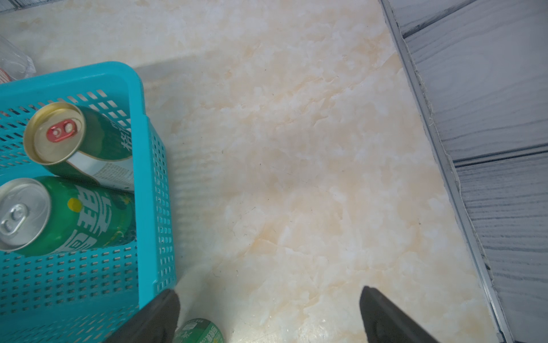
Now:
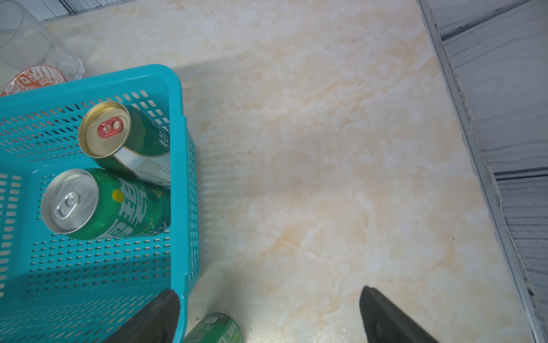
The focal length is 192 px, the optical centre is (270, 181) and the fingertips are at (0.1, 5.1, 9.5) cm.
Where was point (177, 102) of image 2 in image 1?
[138, 102]
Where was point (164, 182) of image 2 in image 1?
[131, 187]
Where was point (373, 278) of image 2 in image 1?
[349, 268]
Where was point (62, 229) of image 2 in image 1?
[9, 246]
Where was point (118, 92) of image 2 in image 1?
[72, 93]
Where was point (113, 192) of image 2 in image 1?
[69, 201]
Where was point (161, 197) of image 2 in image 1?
[129, 203]
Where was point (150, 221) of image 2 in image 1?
[117, 229]
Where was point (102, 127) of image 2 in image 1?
[52, 130]
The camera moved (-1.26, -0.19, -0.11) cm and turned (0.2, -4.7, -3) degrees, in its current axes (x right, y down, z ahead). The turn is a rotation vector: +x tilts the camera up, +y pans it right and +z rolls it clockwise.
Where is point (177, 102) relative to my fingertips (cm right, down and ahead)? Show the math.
Same point in image 1: (138, 102)
Lens distortion: small
Without the rotation = (138, 102) rotated by (-0.2, 4.7, 3) degrees = (164, 101)
Parallax in x = 164 − 177 = -13 px
Pixels from centre = 164 − 270 = -106 px
Depth = (focal length × move right − pixels from centre × move ahead) ÷ parallax = (192 × (-1.26) − (-106) × (-0.11)) ÷ (-13) = (-241.92 − 11.66) ÷ (-13) = -253.58 ÷ (-13) = 19.5 cm
Right of the camera ≈ -9.5 cm
Down from the camera ≈ -7.4 cm
Offset = (right, down, depth) − fingertips = (-9.5, -7.4, 19.5) − (0.1, 5.1, 9.5) = (-9.6, -12.5, 10.0) cm
Is that point where the fingertips would close? no
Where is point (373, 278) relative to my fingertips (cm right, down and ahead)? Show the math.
Same point in image 1: (349, 268)
Lens distortion: small
Without the rotation = (349, 268) rotated by (-0.2, 4.7, 3) degrees = (363, 277)
Parallax in x = 363 − 373 = -10 px
Pixels from centre = 363 − 270 = 93 px
Depth = (focal length × move right − pixels from centre × move ahead) ÷ parallax = (192 × (-1.26) − 93 × (-0.11)) ÷ (-10) = (-241.92 − (-10.23)) ÷ (-10) = -231.69 ÷ (-10) = 23.2 cm
Right of the camera ≈ 12.5 cm
Down from the camera ≈ 10.9 cm
Offset = (right, down, depth) − fingertips = (12.5, 10.9, 23.2) − (0.1, 5.1, 9.5) = (12.4, 5.8, 13.7) cm
Is that point where the fingertips would close? no
